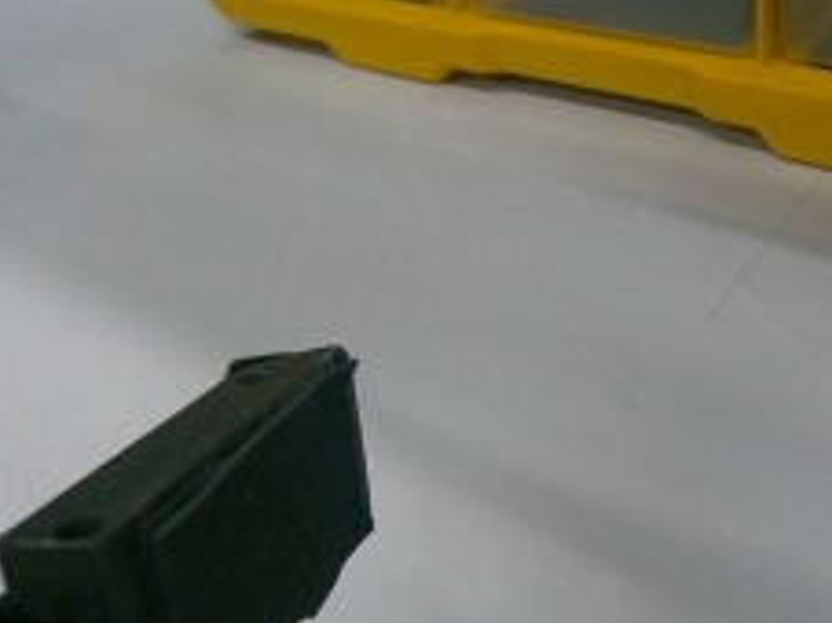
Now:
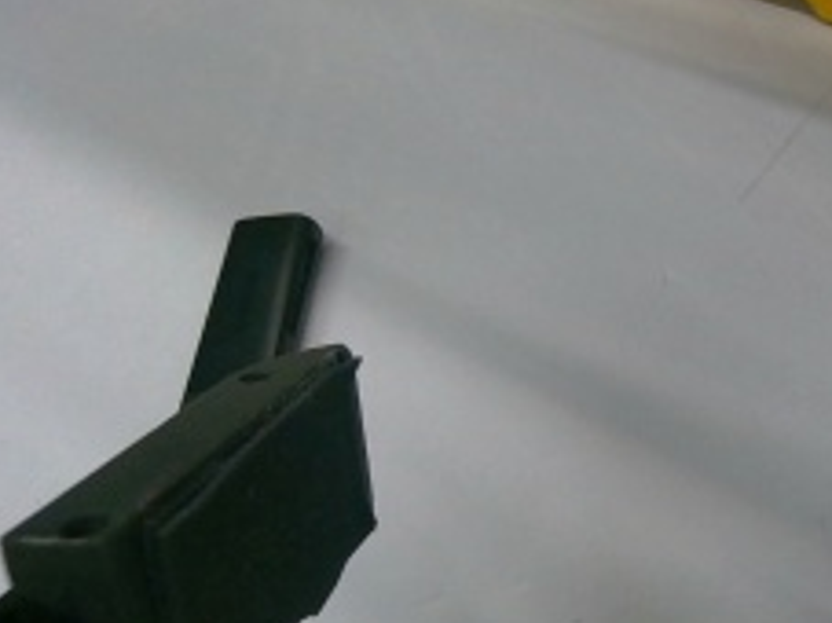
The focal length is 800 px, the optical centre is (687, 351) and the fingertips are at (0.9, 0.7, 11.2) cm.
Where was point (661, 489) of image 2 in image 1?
[625, 601]
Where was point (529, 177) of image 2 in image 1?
[506, 310]
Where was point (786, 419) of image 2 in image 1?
[747, 529]
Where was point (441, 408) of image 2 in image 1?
[416, 529]
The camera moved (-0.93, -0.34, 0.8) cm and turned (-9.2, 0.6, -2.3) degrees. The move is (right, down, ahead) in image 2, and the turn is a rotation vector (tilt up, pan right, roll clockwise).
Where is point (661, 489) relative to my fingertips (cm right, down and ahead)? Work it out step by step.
Same point in image 1: (625, 601)
Lens distortion: small
Corrected for the turn = (625, 601) rotated by (9.2, -0.6, 2.3) degrees = (612, 463)
Shift in x = 612 - 661 = -49 px
Pixels from centre = 612 - 687 = -75 px
Depth = (focal length · move right - pixels from centre · move ahead) / shift = (800 · (-0.93) - (-75) · 0.8) / (-49) = (-744 - (-60)) / (-49) = -684 / (-49) = 14.0 cm
Right of the camera = (x - centre x) · depth / focal length = (661 - 687) · 14.0 / 800 = -0.5 cm
Down from the camera = (y - centre y) · depth / focal length = (489 - 351) · 14.0 / 800 = 2.4 cm
From the fingertips = (right, down, depth) - fingertips = (-0.5, 2.4, 14.0) - (0.9, 0.7, 11.2) = (-1.4, 1.7, 2.8) cm
Between the fingers? no
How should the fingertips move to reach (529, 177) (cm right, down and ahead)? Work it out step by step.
Same point in image 1: (506, 310)
Lens distortion: small
Corrected for the turn = (506, 310) rotated by (9.2, -0.6, 2.3) degrees = (497, 171)
Shift in x = 497 - 529 = -32 px
Pixels from centre = 497 - 687 = -190 px
Depth = (focal length · move right - pixels from centre · move ahead) / shift = (800 · (-0.93) - (-190) · 0.8) / (-32) = (-744 - (-152)) / (-32) = -592 / (-32) = 18.5 cm
Right of the camera = (x - centre x) · depth / focal length = (529 - 687) · 18.5 / 800 = -3.7 cm
Down from the camera = (y - centre y) · depth / focal length = (177 - 351) · 18.5 / 800 = -4.0 cm
From the fingertips = (right, down, depth) - fingertips = (-3.7, -4.0, 18.5) - (0.9, 0.7, 11.2) = (-4.6, -4.7, 7.3) cm
Between the fingers? no
